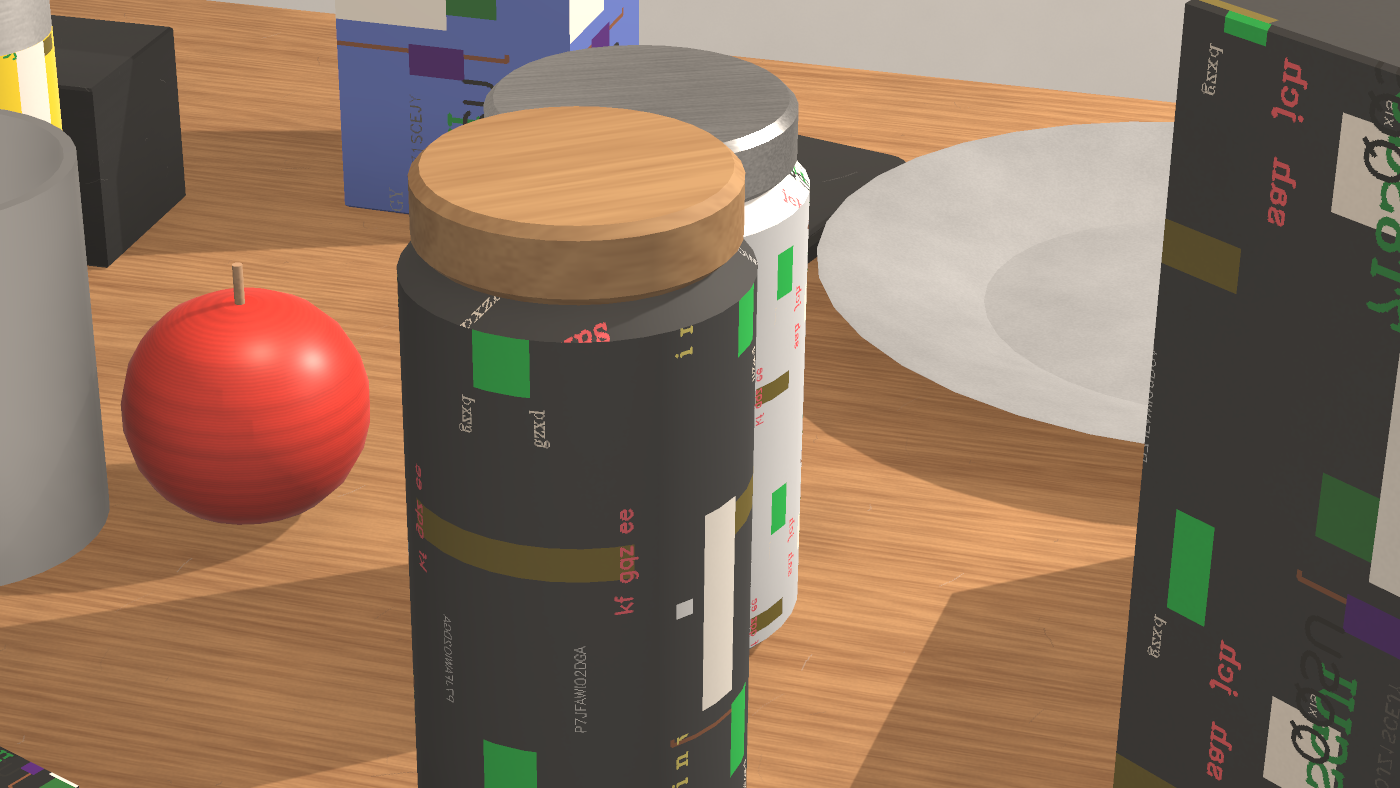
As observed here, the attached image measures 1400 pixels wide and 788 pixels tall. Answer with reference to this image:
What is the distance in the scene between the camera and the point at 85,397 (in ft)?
2.233

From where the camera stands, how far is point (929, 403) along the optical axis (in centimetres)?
76.5

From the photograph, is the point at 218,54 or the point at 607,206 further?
the point at 218,54

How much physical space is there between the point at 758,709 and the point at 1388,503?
240 millimetres

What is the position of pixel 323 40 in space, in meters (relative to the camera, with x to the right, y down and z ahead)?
(-0.135, -0.126, 1.016)

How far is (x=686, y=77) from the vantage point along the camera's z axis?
62.1 cm

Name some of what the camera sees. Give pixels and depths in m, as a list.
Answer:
- jar (579, 452): 0.501 m

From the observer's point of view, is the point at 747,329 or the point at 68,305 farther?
the point at 68,305

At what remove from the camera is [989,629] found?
66.2 cm

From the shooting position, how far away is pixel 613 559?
51.2cm

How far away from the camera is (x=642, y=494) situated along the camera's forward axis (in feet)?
1.665

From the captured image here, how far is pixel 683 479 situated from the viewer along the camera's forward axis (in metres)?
0.511

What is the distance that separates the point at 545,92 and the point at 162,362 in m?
0.128

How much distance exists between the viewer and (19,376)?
656 mm

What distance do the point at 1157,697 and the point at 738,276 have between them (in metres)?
0.109

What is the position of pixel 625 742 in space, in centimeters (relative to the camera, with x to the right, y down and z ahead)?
(-1.4, 6.5, 53.0)

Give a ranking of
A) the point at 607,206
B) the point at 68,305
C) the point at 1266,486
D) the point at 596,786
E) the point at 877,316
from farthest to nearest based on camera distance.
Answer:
the point at 877,316
the point at 68,305
the point at 596,786
the point at 607,206
the point at 1266,486

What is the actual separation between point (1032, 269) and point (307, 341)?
248 millimetres
